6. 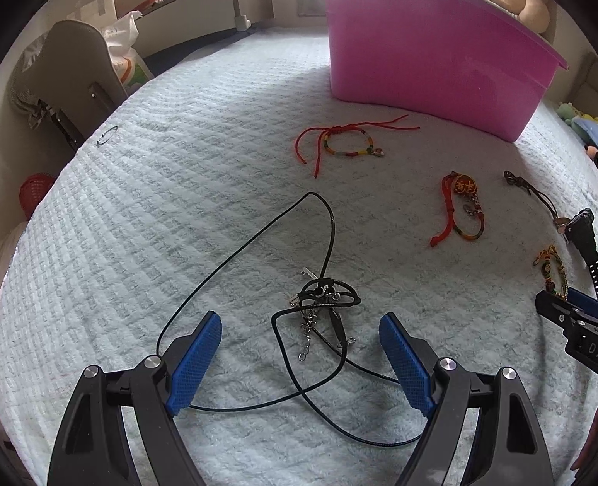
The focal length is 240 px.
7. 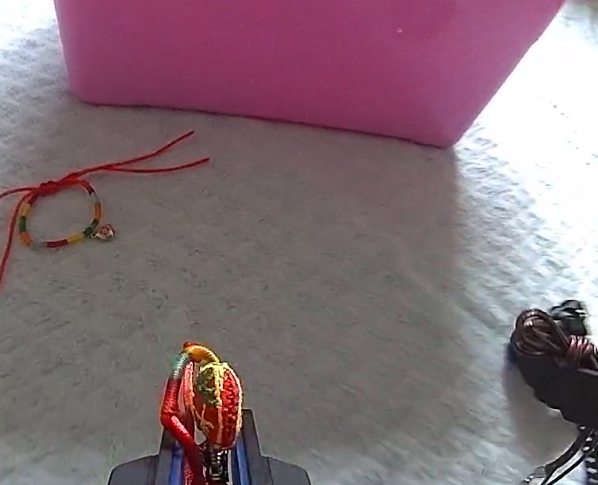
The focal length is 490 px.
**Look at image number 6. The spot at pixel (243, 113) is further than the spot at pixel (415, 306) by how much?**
12.6 cm

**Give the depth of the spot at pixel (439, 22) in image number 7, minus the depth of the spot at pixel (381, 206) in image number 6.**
10.4 cm

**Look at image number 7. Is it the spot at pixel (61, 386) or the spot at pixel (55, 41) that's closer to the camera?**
The spot at pixel (61, 386)

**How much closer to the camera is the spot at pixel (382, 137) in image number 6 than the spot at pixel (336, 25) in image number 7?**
5.8 cm

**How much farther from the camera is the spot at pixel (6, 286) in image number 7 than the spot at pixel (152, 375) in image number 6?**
15.8 cm

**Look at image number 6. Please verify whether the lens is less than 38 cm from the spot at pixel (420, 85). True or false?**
True

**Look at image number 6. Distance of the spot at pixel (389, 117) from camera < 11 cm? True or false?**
False

